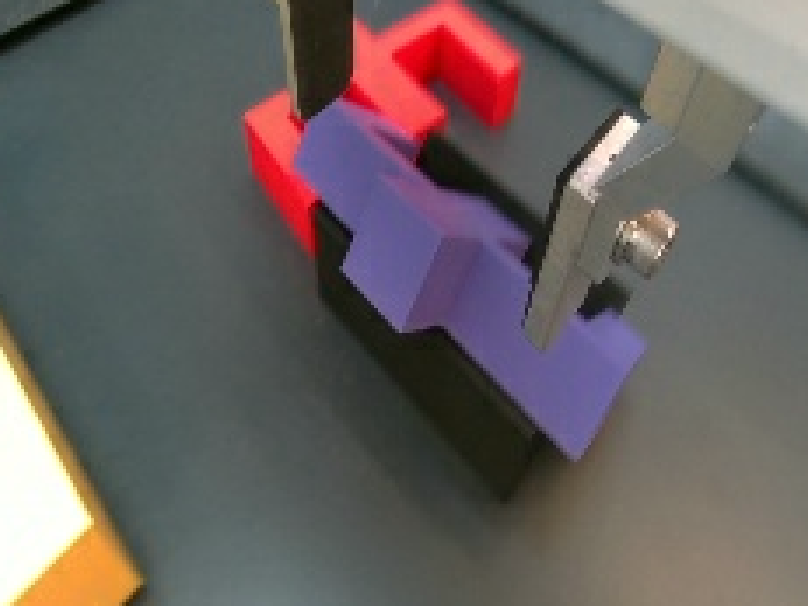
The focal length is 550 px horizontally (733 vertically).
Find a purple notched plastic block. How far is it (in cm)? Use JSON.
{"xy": [424, 253], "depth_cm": 18.4}
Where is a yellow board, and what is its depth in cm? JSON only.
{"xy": [40, 565], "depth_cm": 16.7}
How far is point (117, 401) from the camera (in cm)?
25.4
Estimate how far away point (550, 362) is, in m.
0.20
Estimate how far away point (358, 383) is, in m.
0.26
